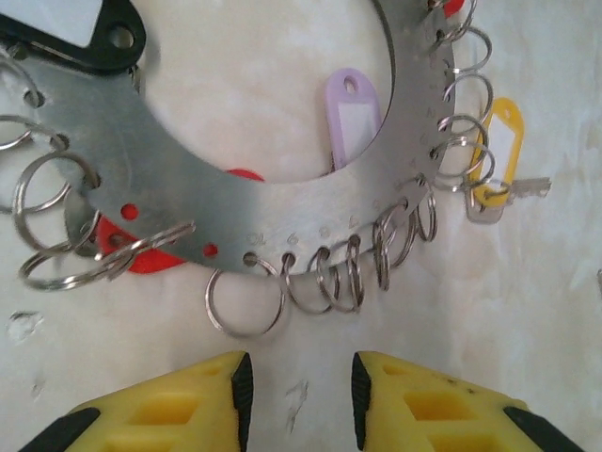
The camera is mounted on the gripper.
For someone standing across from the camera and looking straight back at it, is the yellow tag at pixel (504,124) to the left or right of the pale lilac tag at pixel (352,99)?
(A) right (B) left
(B) left

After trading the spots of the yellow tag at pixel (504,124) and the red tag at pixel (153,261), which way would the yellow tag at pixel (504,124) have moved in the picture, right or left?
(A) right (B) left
(B) left

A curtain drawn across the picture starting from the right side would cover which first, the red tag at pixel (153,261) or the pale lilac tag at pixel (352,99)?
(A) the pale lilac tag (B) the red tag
(A) the pale lilac tag

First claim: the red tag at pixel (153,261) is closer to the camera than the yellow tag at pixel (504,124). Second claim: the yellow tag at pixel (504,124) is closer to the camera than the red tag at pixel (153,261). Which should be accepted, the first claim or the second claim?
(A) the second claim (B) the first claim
(B) the first claim

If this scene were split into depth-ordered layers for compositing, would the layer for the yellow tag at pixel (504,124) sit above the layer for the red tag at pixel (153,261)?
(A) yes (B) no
(B) no

